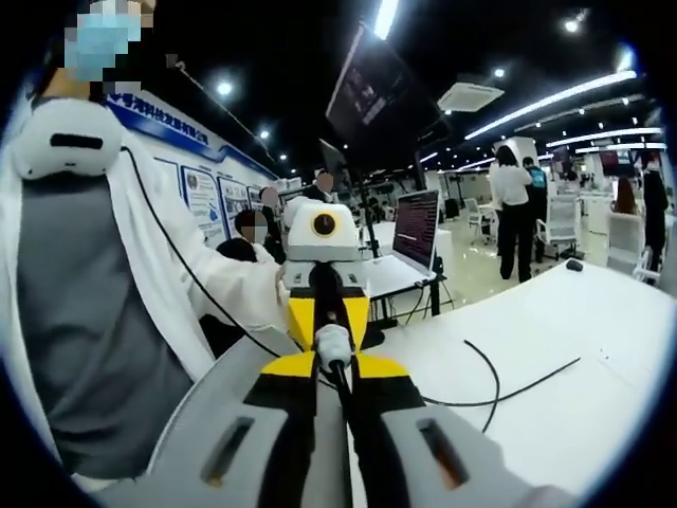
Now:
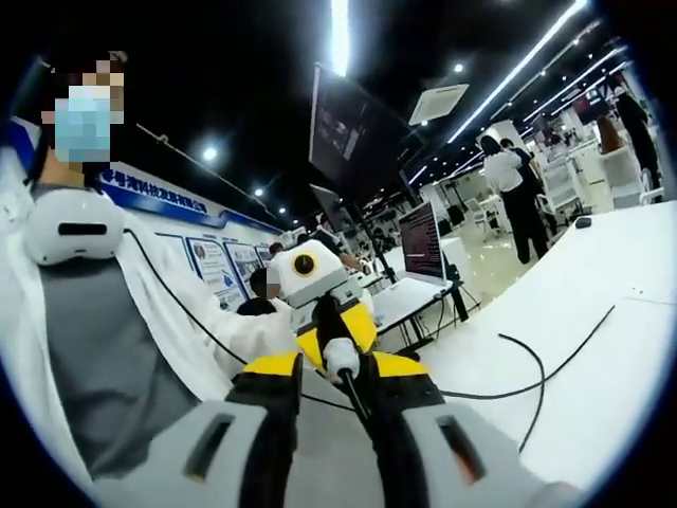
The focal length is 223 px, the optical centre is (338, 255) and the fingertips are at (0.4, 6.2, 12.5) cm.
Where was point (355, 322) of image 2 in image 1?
[356, 313]
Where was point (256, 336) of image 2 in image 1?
[235, 281]
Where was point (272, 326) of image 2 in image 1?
[255, 275]
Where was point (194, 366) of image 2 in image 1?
[166, 303]
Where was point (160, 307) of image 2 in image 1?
[142, 235]
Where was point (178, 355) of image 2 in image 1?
[152, 288]
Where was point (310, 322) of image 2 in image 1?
[306, 286]
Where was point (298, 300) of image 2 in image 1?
[298, 254]
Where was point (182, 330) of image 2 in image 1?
[161, 262]
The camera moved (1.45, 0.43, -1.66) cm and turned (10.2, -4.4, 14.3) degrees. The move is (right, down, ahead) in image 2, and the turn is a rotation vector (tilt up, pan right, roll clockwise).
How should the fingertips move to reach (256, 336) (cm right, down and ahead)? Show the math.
In image 1: (235, 281)
Lens distortion: too large to triangulate
Estimated depth ≈ 34.0 cm
Right of the camera ≈ -13.8 cm
Down from the camera ≈ 13.6 cm
From the fingertips = (right, down, depth) - fingertips = (-13.8, 13.6, 34.0) - (0.4, 6.2, 12.5) = (-14.2, 7.4, 21.5) cm
Between the fingers? no
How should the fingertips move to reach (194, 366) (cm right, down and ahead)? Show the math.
In image 1: (166, 303)
Lens distortion: too large to triangulate
Estimated depth ≈ 22.0 cm
Right of the camera ≈ -19.0 cm
Down from the camera ≈ 14.6 cm
From the fingertips = (right, down, depth) - fingertips = (-19.0, 14.6, 22.0) - (0.4, 6.2, 12.5) = (-19.4, 8.4, 9.5) cm
Between the fingers? no
